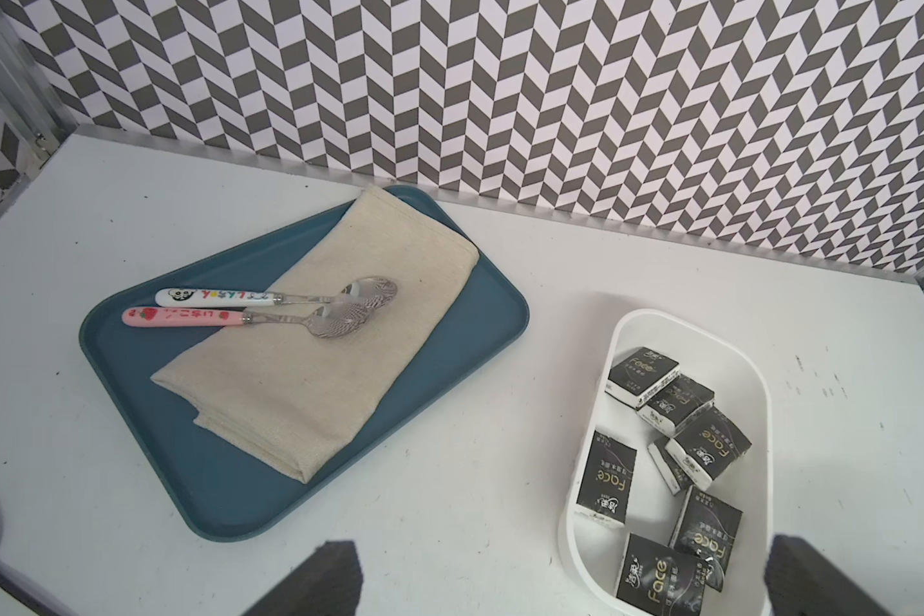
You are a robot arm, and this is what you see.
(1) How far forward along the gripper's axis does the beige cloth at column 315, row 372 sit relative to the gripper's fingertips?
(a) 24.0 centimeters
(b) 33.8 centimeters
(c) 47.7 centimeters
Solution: a
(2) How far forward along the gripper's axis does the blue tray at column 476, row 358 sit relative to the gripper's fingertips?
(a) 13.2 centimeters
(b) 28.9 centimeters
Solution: b
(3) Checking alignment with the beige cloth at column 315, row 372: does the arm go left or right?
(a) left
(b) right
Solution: a
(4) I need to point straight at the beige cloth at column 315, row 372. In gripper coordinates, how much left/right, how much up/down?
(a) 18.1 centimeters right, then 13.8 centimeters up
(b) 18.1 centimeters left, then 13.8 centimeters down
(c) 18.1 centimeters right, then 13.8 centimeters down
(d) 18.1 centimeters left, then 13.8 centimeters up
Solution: b
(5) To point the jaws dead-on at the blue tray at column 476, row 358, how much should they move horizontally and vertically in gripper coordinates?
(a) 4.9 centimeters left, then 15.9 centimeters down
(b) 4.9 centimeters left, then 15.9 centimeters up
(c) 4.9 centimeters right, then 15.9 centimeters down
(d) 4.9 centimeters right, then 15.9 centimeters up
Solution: a
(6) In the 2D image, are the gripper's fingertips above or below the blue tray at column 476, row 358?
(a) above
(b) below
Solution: b
